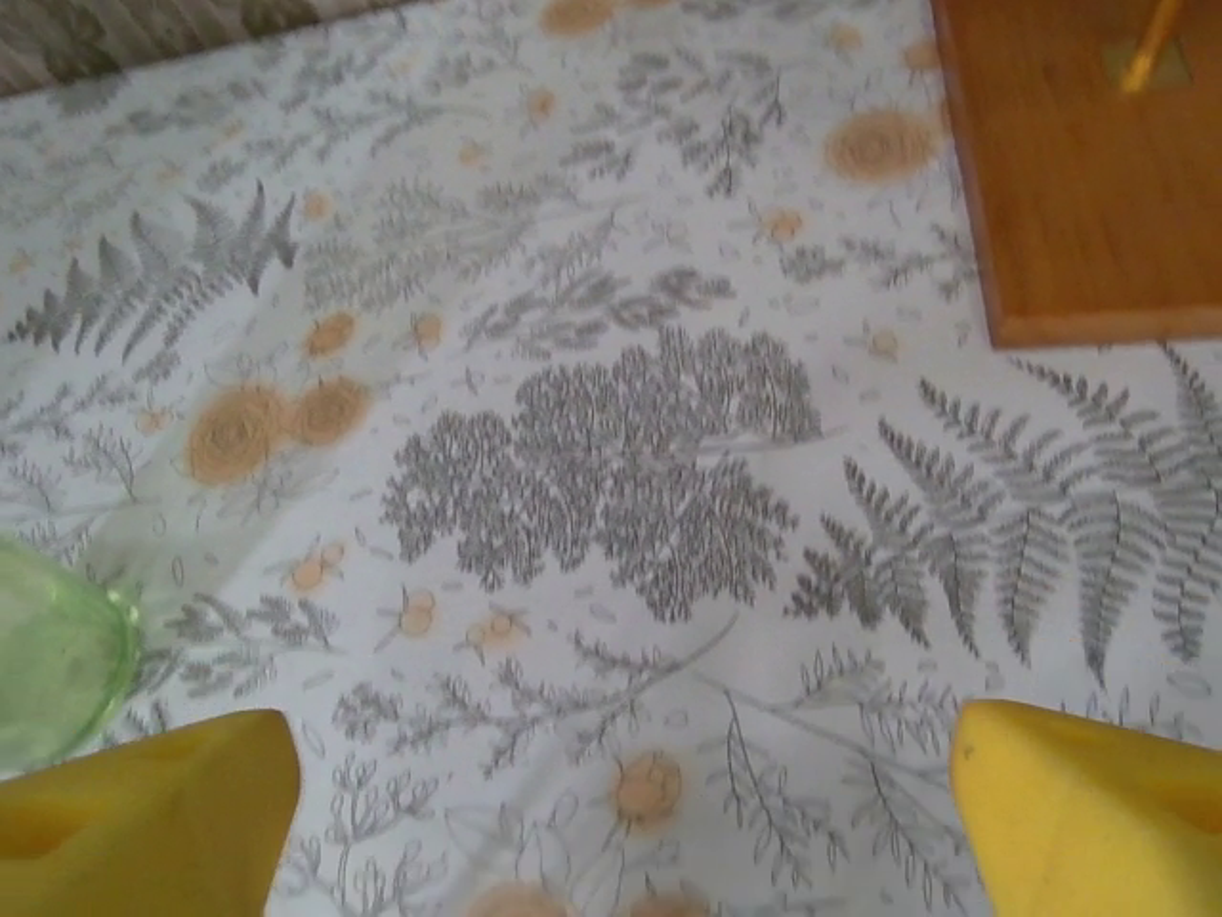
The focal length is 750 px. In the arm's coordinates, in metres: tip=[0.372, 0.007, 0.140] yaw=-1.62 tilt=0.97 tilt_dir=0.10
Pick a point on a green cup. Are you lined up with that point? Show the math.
Green cup: at (48, 660)
Spot straight below the gripper: (724, 814)
Error right in the picture ≈ -0.199 m
Error up in the picture ≈ 0.045 m
Picture right, in the arm's axes = (cos(yaw), sin(yaw)) = (cos(-1.62), sin(-1.62)) = (-0.049, -0.999)
Picture up, in the arm's axes = (-sin(yaw), cos(yaw)) = (0.999, -0.049)
Move = error right × picture right + error up × picture up = -0.199 × (-0.049, -0.999) + 0.045 × (0.999, -0.049) = (0.055, 0.197) m
New position = tip + move = (0.372, 0.007) + (0.055, 0.197) = (0.427, 0.204) m
Distance to move = √(0.055² + 0.197²) = 0.205 m
Lined up (within 0.02 m)? 0.205 ≥ 0.02, so no
